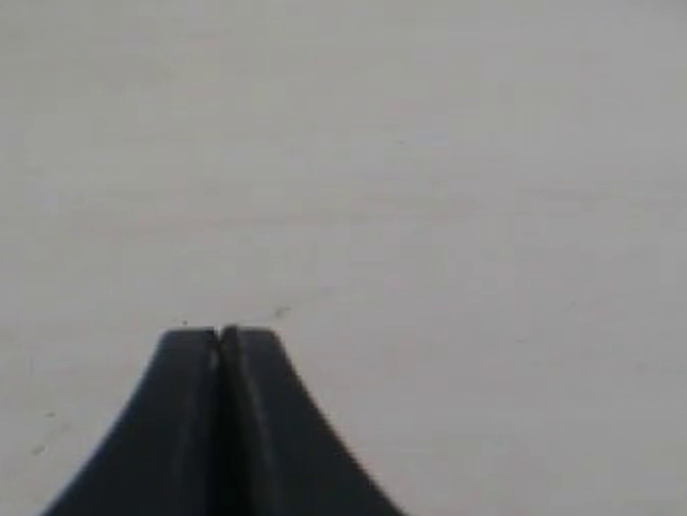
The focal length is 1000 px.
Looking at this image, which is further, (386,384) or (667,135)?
(667,135)

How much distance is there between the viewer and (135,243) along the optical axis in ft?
1.410

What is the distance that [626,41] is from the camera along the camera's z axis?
1.836 ft

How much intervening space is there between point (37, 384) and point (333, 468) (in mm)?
303

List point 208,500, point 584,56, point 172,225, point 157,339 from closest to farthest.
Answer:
point 208,500 < point 157,339 < point 172,225 < point 584,56

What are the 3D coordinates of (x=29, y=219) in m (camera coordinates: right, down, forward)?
(-0.142, -0.017, 0.445)

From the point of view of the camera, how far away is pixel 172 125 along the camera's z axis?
50.2cm

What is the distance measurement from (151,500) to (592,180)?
0.405 m

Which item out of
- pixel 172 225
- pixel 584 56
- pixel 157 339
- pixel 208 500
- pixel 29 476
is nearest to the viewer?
pixel 208 500

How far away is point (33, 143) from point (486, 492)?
28.4 centimetres

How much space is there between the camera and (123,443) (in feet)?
0.292

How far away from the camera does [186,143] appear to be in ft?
1.603

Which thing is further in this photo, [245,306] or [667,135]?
[667,135]

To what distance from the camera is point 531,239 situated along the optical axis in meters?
0.430

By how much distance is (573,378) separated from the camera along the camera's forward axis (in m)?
0.372

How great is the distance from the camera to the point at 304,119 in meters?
0.505

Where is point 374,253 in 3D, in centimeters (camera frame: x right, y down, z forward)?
(1.2, -0.2, 42.4)

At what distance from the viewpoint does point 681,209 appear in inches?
17.59

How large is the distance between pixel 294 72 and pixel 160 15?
0.115 metres

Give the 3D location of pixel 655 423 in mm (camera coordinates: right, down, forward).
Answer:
(101, 53, 357)

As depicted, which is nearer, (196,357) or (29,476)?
(196,357)

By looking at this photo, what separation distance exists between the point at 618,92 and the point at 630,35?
2.53 inches

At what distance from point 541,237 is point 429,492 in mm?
138
